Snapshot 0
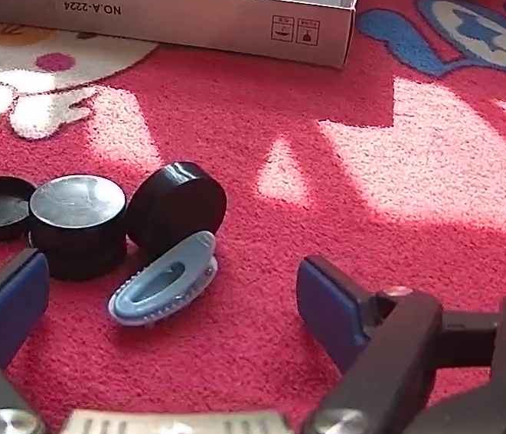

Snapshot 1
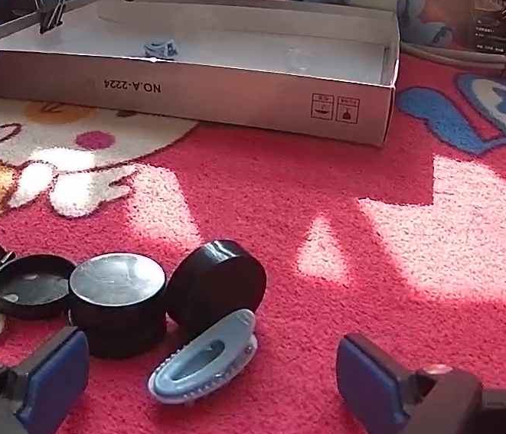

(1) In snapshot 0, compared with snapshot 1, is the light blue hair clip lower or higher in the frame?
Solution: higher
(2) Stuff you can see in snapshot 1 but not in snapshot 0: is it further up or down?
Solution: up
